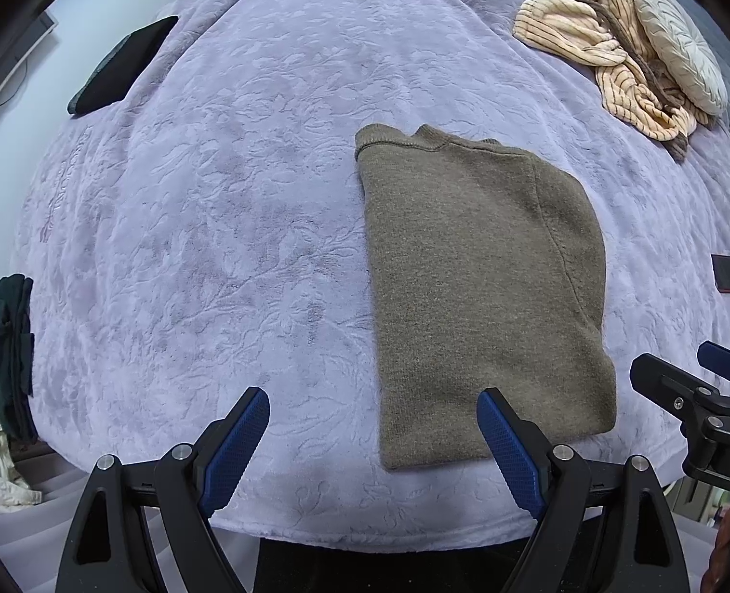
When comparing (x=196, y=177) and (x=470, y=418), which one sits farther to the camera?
(x=196, y=177)

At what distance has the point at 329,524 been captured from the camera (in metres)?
0.203

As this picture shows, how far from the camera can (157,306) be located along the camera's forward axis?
0.813 feet

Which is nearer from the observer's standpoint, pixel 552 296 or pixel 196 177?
pixel 552 296

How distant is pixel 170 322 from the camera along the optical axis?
244 mm

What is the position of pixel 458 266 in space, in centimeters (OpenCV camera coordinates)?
(7.3, -2.4, 22.6)

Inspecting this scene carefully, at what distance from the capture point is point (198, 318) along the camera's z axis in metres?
0.245

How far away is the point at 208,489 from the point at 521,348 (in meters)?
0.219

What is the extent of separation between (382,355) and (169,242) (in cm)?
24.4

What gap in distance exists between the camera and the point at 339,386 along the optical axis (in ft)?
0.769

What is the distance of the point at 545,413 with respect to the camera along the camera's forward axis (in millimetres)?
194

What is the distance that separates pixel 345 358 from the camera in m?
0.242

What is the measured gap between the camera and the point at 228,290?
0.825ft

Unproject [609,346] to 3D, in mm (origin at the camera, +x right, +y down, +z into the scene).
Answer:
(256, 49, 233)

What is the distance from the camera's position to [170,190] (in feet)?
0.907

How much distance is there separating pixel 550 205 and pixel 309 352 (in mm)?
248

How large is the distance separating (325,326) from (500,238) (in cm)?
16.5

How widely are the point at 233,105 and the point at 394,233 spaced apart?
10.89 inches

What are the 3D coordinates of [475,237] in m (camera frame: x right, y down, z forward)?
(0.090, -0.049, 0.230)

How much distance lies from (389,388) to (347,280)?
102 millimetres
